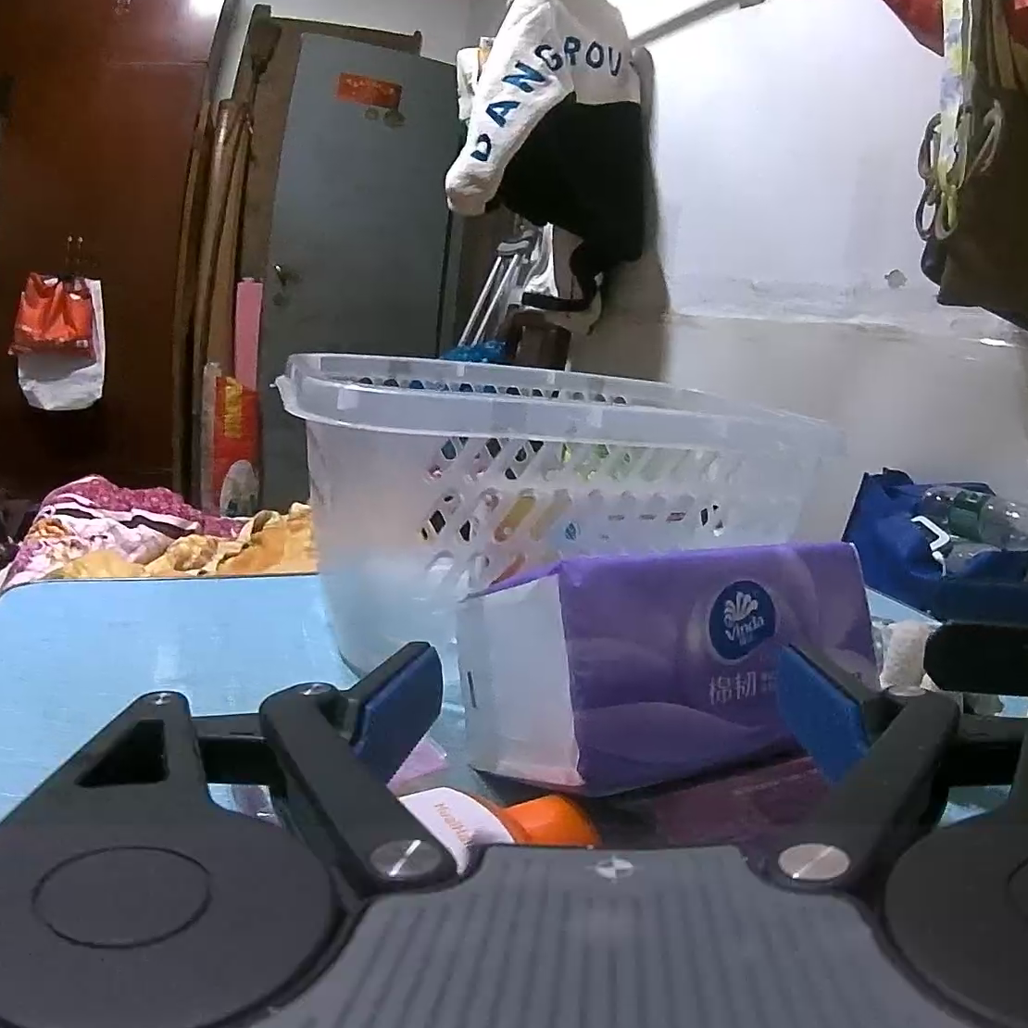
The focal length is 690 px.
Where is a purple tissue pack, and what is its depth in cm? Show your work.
Pixel: (609, 673)
Edges: (657, 555), (677, 779)
Span in the image = sqrt((677 - 657)^2 + (779 - 555)^2) = 225 px
Physical span: about 6.3 cm
Depth = focal length * physical span / span in the image = 690 * 6.3 / 225 = 19.3 cm
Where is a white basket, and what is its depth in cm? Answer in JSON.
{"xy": [450, 477], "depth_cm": 26.2}
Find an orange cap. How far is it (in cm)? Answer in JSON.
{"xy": [548, 820], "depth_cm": 16.7}
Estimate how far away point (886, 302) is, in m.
0.936
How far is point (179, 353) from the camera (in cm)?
197.8
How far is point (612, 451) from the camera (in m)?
0.289
